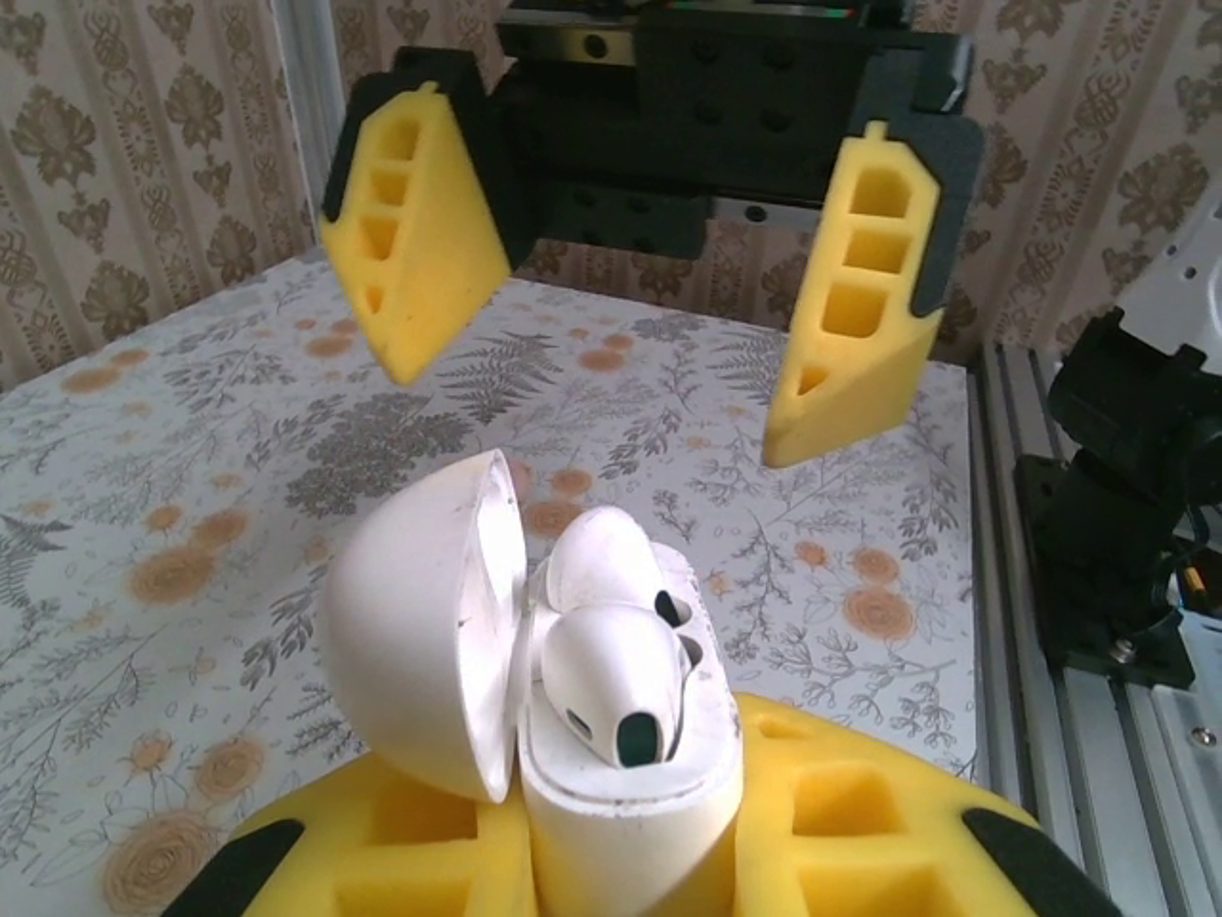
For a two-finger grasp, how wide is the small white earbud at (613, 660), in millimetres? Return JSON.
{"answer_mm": 13}

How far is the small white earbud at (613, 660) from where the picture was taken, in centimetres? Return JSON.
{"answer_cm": 6.3}

